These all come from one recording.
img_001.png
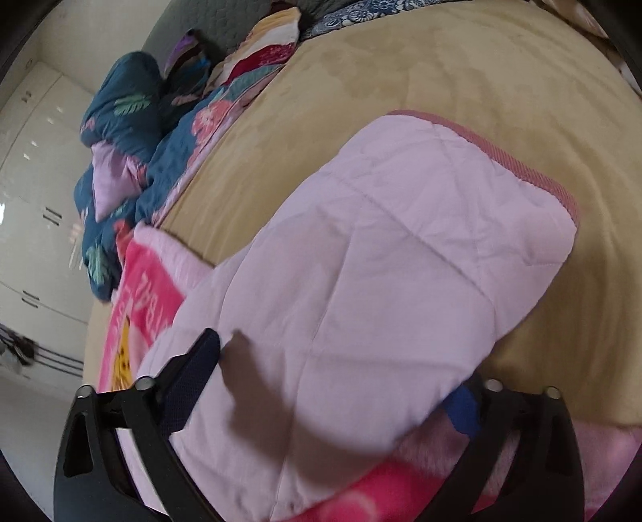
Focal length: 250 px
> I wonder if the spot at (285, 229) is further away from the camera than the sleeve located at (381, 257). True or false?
true
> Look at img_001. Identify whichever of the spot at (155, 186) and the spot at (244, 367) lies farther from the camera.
the spot at (155, 186)
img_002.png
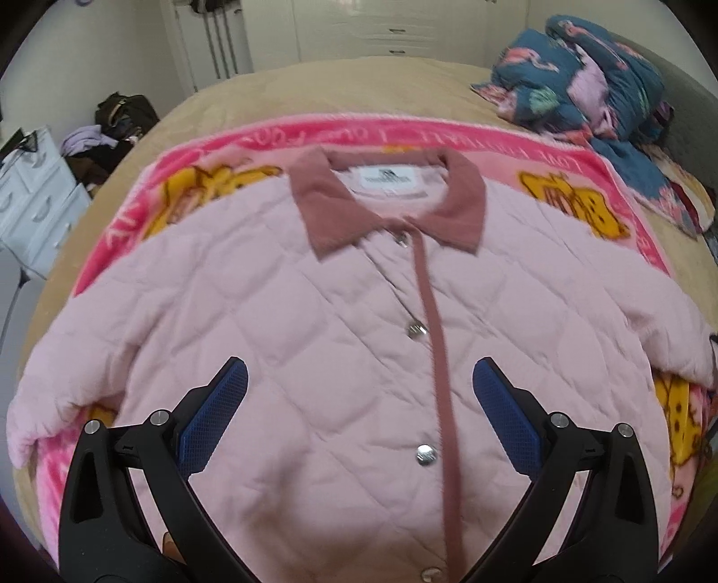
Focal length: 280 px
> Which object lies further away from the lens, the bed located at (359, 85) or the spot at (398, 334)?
the bed located at (359, 85)
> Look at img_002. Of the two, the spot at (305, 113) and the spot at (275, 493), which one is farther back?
the spot at (305, 113)
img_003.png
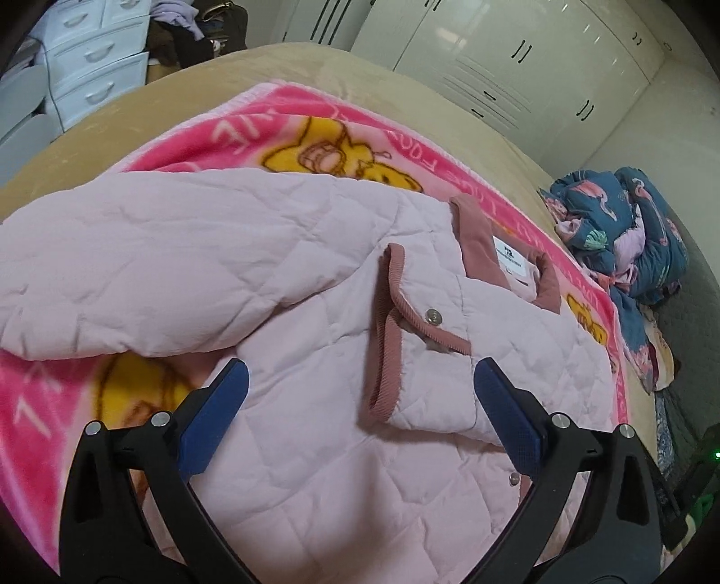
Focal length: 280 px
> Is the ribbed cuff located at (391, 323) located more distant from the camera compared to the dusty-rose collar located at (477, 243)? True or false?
false
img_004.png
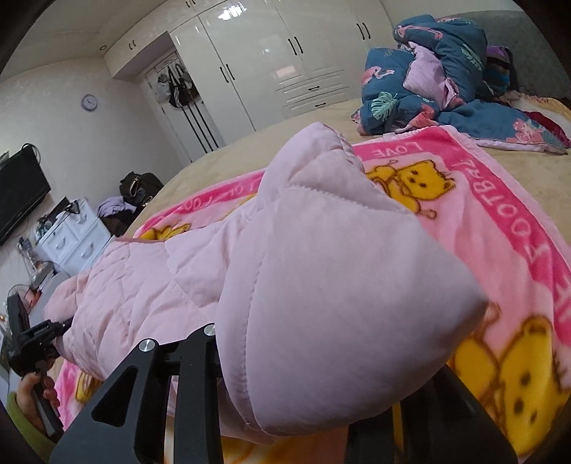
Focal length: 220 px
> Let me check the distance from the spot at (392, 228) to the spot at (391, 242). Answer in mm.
6 millimetres
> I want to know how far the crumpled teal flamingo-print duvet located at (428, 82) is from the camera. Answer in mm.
469 millimetres
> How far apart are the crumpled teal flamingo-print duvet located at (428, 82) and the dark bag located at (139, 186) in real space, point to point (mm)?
2413 millimetres
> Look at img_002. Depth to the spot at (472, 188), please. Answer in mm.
295 millimetres
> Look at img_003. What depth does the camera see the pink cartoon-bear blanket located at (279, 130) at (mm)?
311 millimetres
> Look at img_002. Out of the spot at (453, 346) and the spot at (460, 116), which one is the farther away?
the spot at (460, 116)
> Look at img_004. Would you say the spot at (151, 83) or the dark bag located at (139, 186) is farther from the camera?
the spot at (151, 83)
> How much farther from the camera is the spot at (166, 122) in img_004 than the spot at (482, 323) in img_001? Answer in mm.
2618 millimetres
